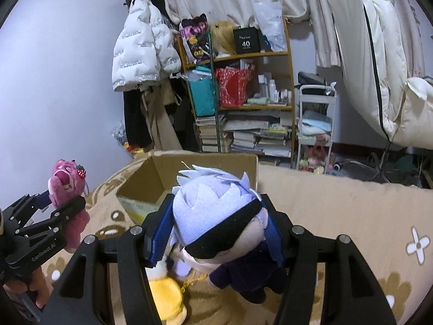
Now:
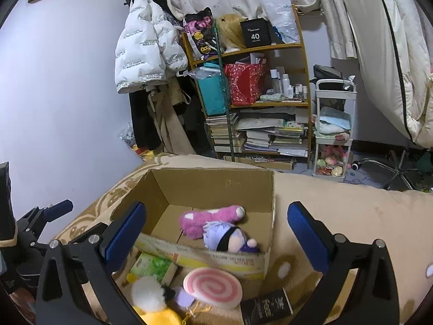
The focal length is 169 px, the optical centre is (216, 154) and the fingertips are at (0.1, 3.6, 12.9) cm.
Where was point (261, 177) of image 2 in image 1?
[247, 162]
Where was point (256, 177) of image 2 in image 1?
[243, 162]
